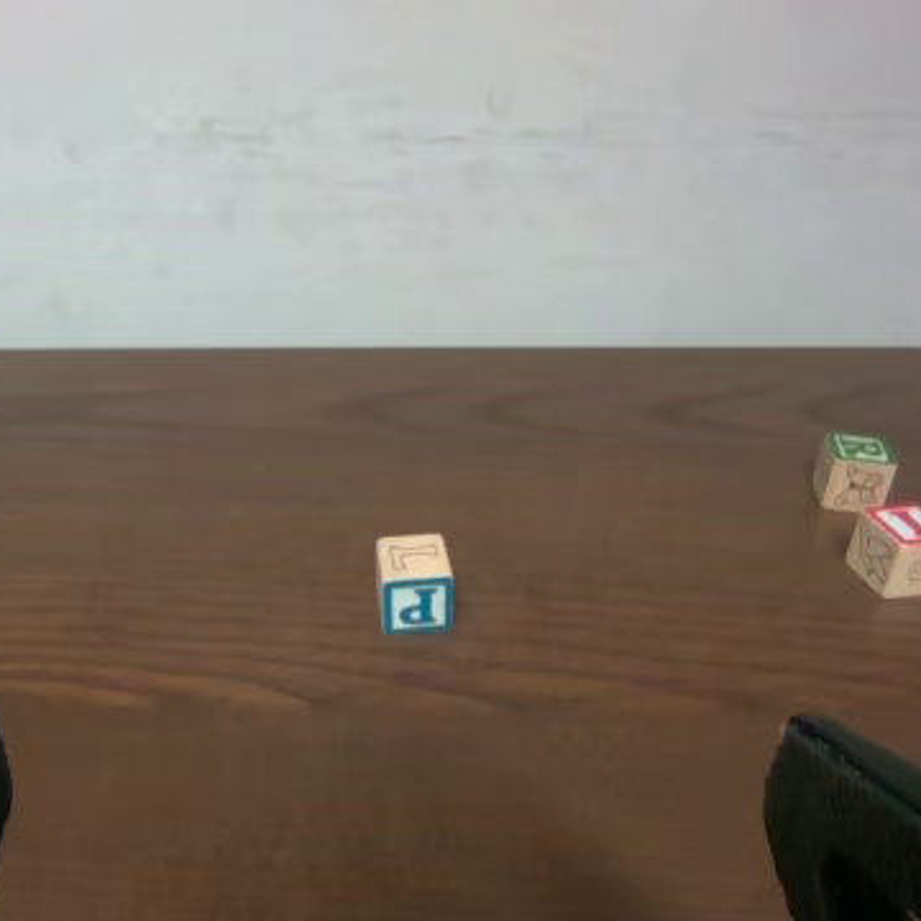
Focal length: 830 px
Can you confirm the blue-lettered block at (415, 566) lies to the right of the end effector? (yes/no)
yes
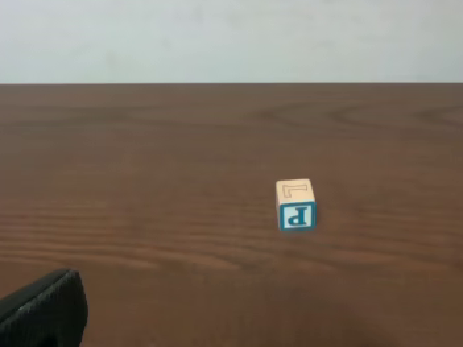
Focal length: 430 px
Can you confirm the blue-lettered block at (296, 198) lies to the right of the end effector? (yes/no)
yes
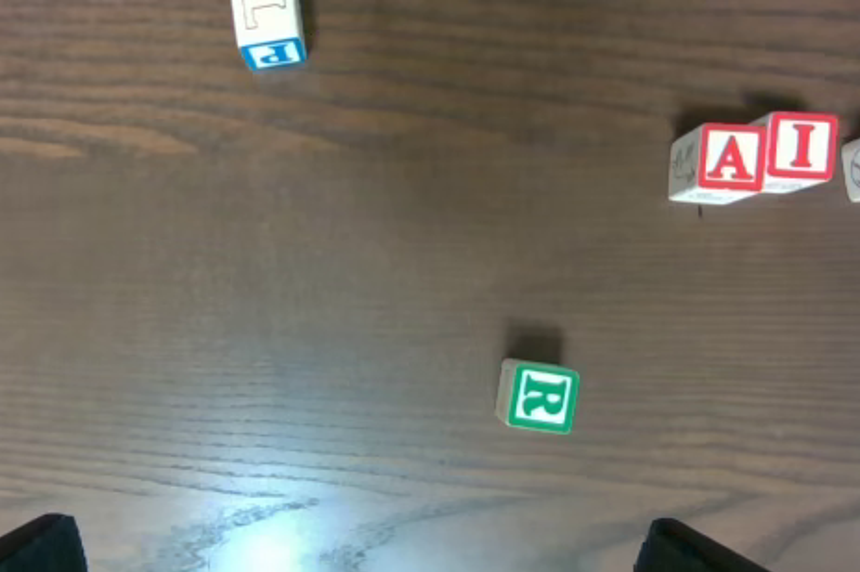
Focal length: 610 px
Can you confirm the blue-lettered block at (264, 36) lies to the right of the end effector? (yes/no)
no
